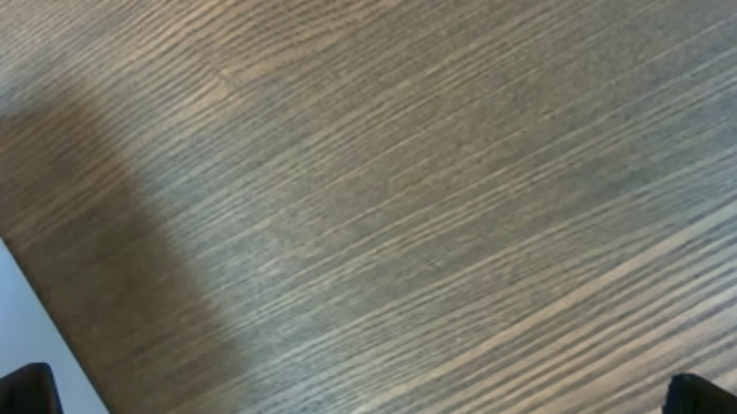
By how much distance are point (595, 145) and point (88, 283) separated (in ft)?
0.64

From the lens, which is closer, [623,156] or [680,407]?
[680,407]

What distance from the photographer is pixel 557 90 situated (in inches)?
8.33

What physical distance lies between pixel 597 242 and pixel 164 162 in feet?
0.52

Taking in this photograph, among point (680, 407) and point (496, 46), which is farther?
point (496, 46)

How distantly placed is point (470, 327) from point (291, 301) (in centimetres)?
6.6

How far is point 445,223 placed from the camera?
221 mm

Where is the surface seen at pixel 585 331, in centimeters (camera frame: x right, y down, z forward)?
(7.7, 4.4, 22.0)

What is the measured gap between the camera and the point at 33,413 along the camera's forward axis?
8.7 centimetres

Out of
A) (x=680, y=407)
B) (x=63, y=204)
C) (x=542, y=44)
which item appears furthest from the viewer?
(x=63, y=204)

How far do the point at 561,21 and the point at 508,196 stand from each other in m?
0.06

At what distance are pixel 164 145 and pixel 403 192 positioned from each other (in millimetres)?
91

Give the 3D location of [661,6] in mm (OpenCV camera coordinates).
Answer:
(100, -68, 205)

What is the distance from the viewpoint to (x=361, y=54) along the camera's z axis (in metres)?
0.22

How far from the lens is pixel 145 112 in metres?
0.23

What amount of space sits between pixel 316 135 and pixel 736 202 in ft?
0.48

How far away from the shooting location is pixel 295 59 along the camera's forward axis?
220 mm

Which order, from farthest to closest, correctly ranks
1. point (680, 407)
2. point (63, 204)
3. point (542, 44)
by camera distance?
point (63, 204), point (542, 44), point (680, 407)

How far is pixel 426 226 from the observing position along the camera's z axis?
8.74 inches

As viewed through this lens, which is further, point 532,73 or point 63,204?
point 63,204

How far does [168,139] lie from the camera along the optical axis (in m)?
0.23

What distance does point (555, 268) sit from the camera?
21.9cm

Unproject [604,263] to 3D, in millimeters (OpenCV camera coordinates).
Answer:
(83, 19, 217)
